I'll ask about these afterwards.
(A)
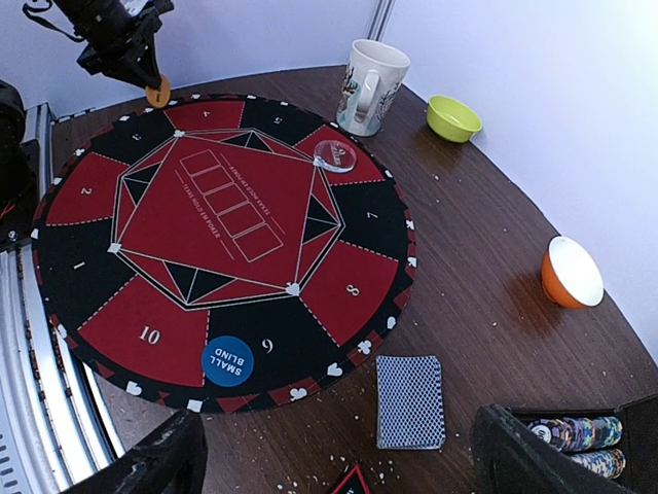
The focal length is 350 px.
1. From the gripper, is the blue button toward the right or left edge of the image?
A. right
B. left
B
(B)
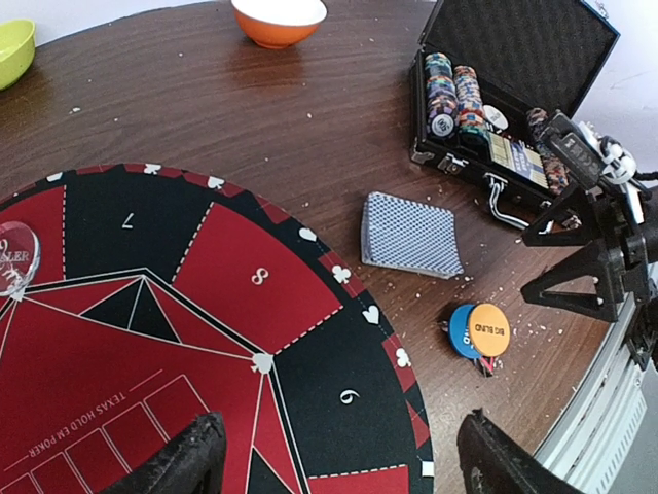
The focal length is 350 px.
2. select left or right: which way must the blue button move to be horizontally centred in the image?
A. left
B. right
A
